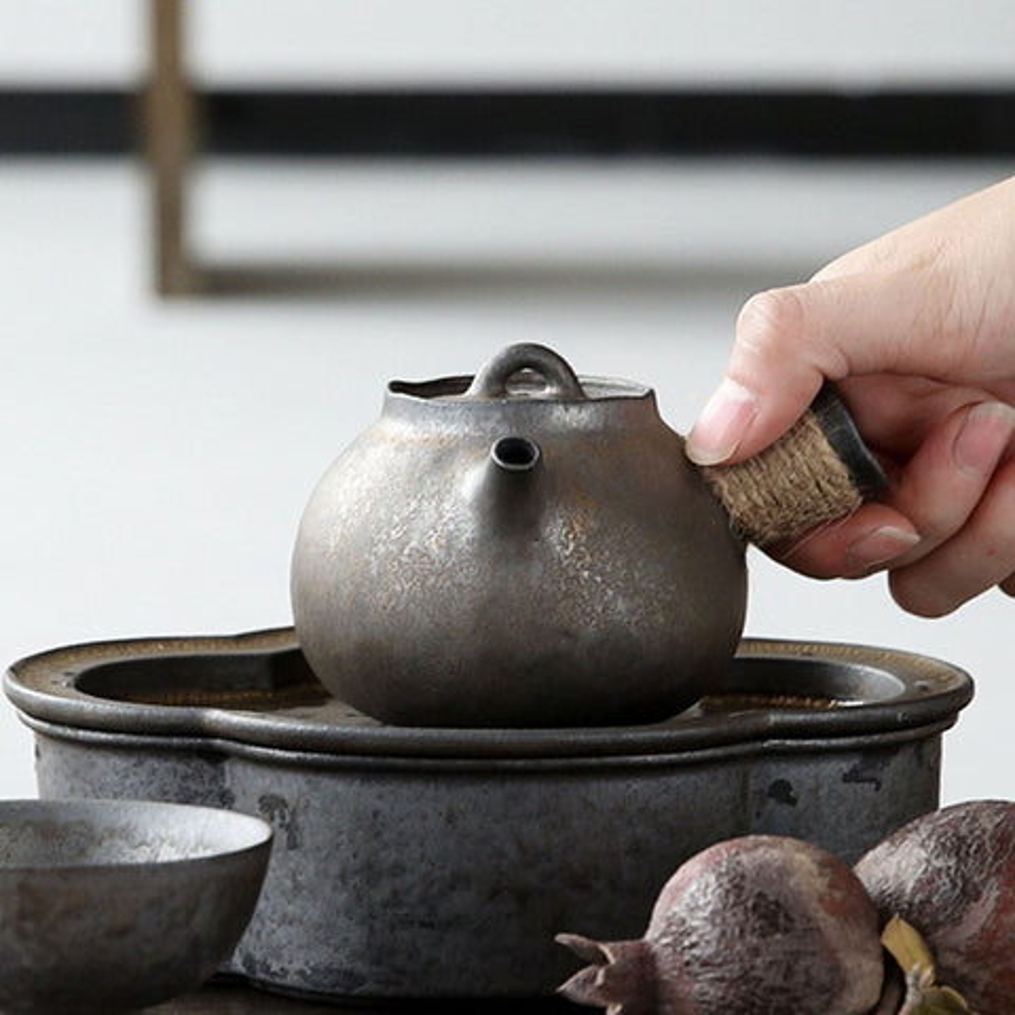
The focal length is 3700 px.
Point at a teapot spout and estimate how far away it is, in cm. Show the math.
Position in the image: (508, 487)
Endpoints: (502, 536), (517, 436)
Span in the image = √((517 − 502)² + (536 − 436)²) = 101 px
Physical span ≈ 2.1 cm
Distance from the camera = focal length × physical span / span in the image = 3700 × 2.1 / 101 = 76.9 cm
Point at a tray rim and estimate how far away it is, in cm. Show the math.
Position in the image: (368, 739)
Endpoints: (13, 705), (952, 713)
Span in the image = √((952 − 13)² + (713 − 705)²) = 939 px
Physical span ≈ 19.6 cm
Distance from the camera = focal length × physical span / span in the image = 3700 × 19.6 / 939 = 77.2 cm
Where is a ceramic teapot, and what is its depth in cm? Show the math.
Position in the image: (517, 557)
Endpoints: (297, 557), (741, 557)
Span in the image = 741 − 297 = 444 px
Physical span ≈ 9.3 cm
Distance from the camera = focal length × physical span / span in the image = 3700 × 9.3 / 444 = 77.5 cm
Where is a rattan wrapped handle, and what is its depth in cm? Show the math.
Position in the image: (800, 476)
Endpoints: (730, 517), (861, 440)
Span in the image = √((861 − 730)² + (517 − 440)²) = 152 px
Physical span ≈ 3.3 cm
Distance from the camera = focal length × physical span / span in the image = 3700 × 3.3 / 152 = 80.3 cm
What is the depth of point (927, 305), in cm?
86.1
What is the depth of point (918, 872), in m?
0.69
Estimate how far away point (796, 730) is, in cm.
77.1
